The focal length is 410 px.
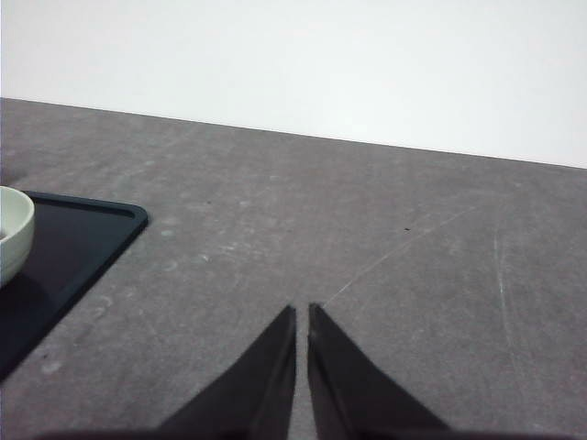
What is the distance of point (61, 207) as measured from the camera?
432 mm

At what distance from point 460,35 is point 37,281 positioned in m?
0.634

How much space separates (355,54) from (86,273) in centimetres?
51.8

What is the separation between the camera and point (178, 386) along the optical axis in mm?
260

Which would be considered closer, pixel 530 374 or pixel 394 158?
pixel 530 374

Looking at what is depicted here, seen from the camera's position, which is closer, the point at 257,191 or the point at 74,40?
the point at 257,191

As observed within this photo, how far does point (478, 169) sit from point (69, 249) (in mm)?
573

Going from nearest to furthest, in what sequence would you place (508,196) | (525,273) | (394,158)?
(525,273) < (508,196) < (394,158)

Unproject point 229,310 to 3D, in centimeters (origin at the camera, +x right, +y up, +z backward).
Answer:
(-5.6, -7.1, -32.4)

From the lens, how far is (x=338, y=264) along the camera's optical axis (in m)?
0.391

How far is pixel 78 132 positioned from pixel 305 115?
0.362 meters

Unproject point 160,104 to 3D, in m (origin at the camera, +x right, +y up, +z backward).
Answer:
(-0.250, 0.204, -0.740)

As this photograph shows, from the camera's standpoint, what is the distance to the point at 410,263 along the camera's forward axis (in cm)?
40.3

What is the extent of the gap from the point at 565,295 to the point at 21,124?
2.508ft

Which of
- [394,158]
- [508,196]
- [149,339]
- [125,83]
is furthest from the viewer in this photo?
[125,83]

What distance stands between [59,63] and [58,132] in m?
0.176

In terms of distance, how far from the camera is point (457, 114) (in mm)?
686

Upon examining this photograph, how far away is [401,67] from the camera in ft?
2.177

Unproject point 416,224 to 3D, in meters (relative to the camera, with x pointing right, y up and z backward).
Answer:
(0.133, -0.006, -0.477)

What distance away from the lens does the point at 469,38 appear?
2.074 ft

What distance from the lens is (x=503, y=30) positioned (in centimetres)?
62.2

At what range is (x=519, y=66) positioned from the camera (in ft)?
2.106

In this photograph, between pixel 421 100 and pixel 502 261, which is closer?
pixel 502 261
